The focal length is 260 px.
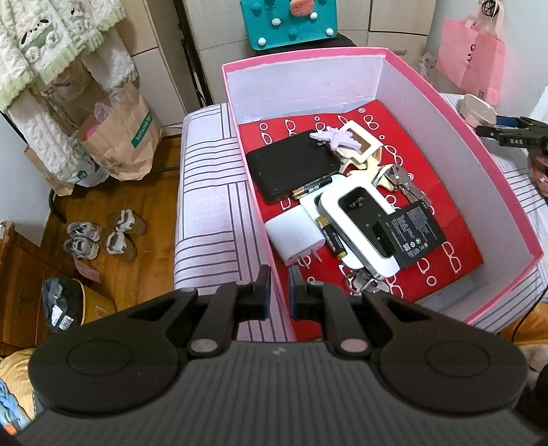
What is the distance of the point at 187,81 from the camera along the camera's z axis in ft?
3.562

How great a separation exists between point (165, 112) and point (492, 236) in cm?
132.9

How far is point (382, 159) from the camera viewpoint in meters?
0.272

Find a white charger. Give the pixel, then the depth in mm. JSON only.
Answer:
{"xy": [295, 237], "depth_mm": 226}

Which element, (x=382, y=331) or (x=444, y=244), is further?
(x=444, y=244)

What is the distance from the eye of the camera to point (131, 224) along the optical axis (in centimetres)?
99.3

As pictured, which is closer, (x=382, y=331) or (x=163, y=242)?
(x=382, y=331)

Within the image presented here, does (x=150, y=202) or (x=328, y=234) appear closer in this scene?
(x=328, y=234)

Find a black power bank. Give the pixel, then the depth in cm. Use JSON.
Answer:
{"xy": [291, 165], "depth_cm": 26.2}

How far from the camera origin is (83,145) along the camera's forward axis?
29.32 inches

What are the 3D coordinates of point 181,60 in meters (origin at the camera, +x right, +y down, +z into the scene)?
(-0.452, -0.713, 0.997)

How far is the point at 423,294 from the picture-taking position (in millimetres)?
196

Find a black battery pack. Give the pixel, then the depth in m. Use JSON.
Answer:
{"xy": [416, 233], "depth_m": 0.205}

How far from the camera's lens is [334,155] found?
0.866ft

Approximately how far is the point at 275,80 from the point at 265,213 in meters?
0.154

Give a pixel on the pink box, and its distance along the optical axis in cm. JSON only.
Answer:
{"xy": [480, 144], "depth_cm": 17.0}

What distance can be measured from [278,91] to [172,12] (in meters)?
1.013

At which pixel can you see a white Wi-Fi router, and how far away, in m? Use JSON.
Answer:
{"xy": [356, 223], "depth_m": 0.217}

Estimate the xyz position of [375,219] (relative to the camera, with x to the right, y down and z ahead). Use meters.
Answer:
(0.088, 0.007, 0.219)

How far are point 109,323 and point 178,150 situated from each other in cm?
130.4

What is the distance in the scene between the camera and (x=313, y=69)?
0.870ft

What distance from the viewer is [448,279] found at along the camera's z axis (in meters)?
0.196
